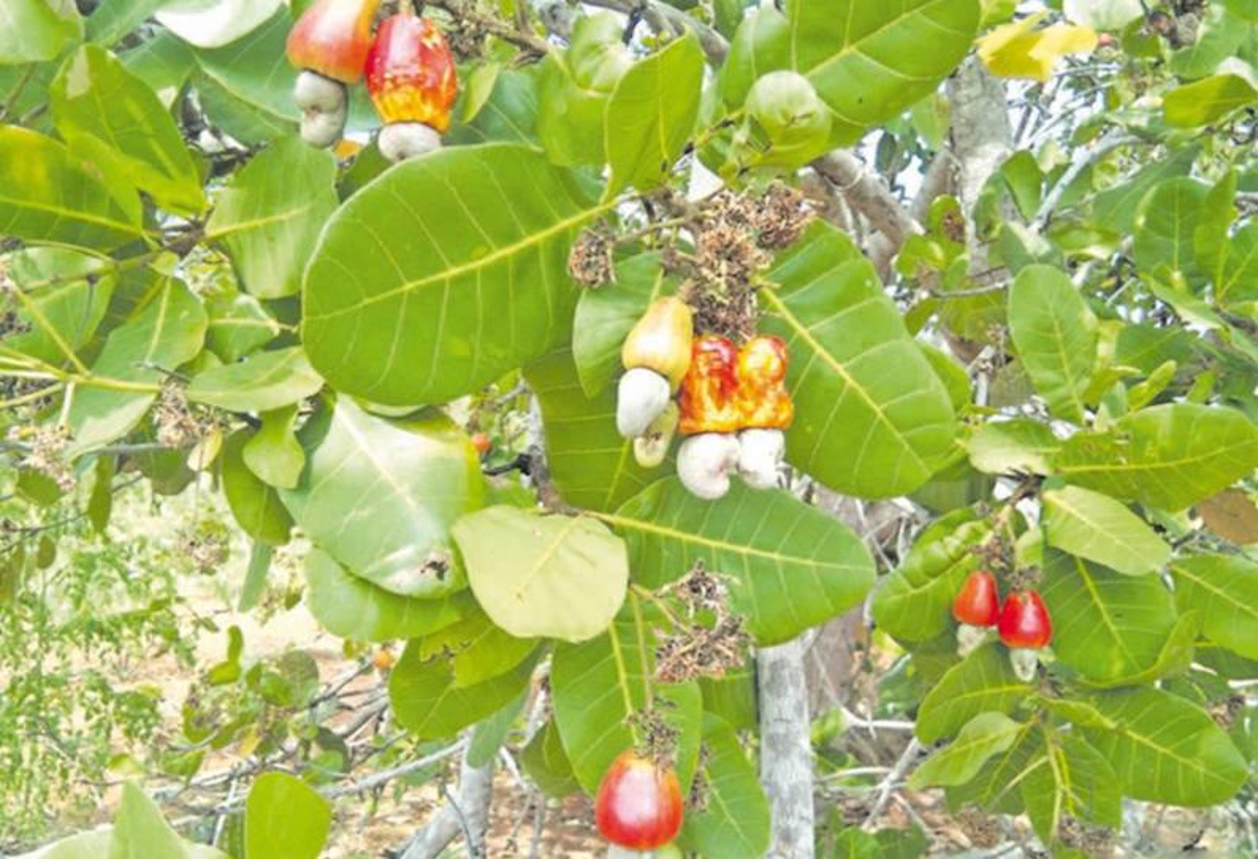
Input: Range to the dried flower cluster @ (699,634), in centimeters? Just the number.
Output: 97
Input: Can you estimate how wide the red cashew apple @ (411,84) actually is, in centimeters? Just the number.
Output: 5
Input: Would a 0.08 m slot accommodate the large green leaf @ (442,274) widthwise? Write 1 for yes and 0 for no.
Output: 0
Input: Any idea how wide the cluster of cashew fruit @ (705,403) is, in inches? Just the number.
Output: 4
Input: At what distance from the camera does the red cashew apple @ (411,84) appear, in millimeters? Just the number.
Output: 927
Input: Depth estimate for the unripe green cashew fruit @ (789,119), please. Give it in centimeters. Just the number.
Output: 89
